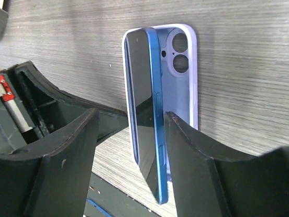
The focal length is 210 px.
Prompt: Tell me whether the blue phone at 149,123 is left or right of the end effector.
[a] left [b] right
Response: [b] right

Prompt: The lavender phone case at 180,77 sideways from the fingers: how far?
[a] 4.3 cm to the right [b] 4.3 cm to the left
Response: [a] 4.3 cm to the right

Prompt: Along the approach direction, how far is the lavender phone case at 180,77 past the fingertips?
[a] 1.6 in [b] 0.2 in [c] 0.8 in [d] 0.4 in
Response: [a] 1.6 in

